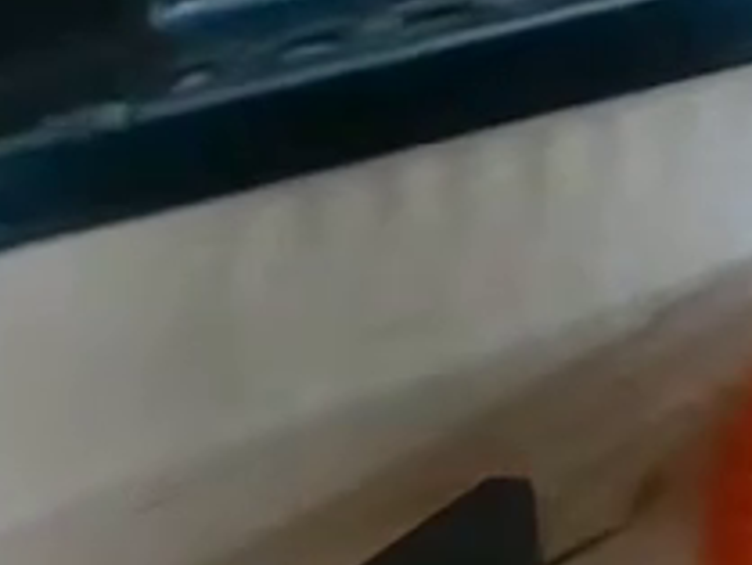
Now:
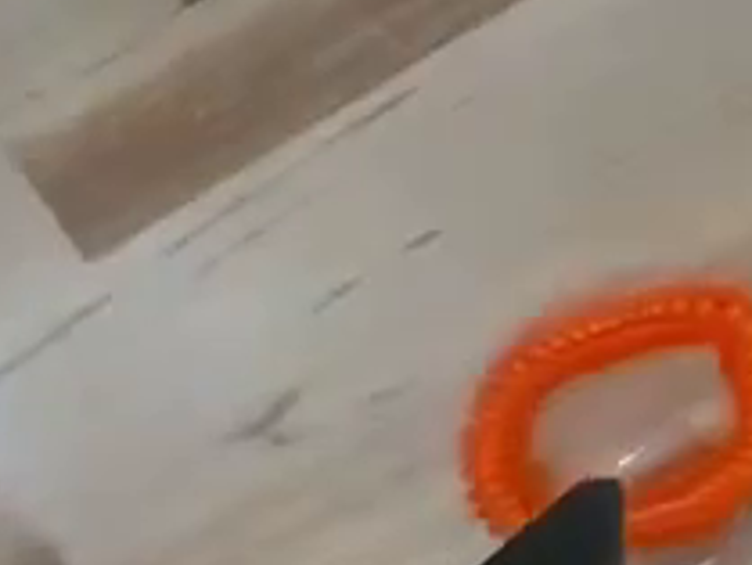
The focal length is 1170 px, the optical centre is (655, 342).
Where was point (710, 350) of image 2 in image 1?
out of view
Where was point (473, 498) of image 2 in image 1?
out of view
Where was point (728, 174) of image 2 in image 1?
out of view
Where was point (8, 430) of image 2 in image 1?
out of view
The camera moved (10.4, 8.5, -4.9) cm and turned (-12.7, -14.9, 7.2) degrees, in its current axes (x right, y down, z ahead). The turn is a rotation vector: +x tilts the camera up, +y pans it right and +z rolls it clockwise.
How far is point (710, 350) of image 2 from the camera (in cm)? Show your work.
In image 1: out of view, so can't triangulate
Depth by eye ≈ 19.1 cm
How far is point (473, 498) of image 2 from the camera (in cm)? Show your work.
In image 1: out of view, so can't triangulate
Depth by eye ≈ 19.6 cm
